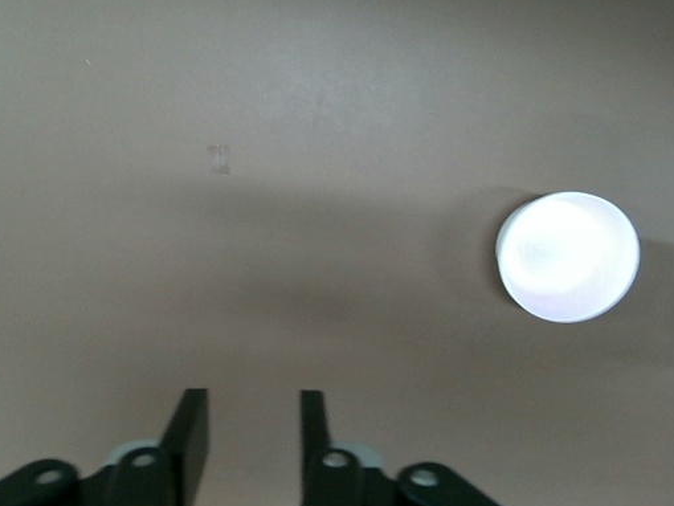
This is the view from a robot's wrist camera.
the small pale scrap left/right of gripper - Left.
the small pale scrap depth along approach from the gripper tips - 14.1 inches.
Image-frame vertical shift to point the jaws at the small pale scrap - Up.
